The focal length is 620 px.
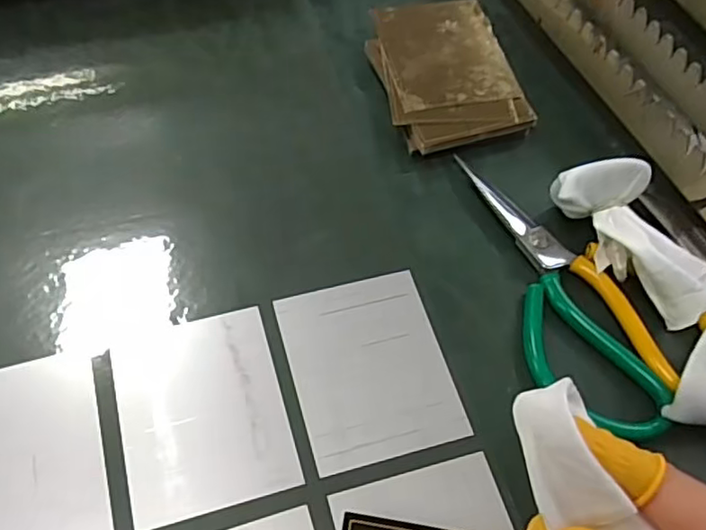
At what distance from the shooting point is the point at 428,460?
299mm

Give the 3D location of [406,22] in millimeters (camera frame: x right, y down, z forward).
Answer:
(37, -167, 440)

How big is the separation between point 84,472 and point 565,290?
0.266 meters

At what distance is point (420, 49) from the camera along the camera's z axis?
428 mm

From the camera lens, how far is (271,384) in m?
0.314

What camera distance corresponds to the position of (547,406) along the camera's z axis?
0.699 feet

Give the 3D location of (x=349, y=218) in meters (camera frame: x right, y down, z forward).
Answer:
(-0.002, -0.027, 0.370)

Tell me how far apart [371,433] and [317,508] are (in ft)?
0.148

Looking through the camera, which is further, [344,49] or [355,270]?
[344,49]

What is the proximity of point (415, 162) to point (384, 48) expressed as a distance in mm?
90

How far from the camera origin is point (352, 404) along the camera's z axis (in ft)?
1.020

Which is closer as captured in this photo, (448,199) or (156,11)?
(448,199)

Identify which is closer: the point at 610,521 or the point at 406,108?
the point at 610,521

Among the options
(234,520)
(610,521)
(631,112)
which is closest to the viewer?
(610,521)

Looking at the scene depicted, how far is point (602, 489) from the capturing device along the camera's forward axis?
20.3 centimetres

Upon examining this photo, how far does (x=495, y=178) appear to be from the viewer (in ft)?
1.292

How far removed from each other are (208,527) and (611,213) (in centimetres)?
26.6

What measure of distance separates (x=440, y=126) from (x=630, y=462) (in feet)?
0.810

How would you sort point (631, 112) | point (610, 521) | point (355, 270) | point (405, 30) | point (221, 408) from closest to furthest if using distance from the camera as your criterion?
point (610, 521)
point (221, 408)
point (355, 270)
point (631, 112)
point (405, 30)

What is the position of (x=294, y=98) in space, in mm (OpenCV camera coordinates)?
(-39, -110, 418)

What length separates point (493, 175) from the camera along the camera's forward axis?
0.396 metres

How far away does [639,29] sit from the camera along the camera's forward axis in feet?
1.359

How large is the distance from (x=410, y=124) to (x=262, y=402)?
197mm
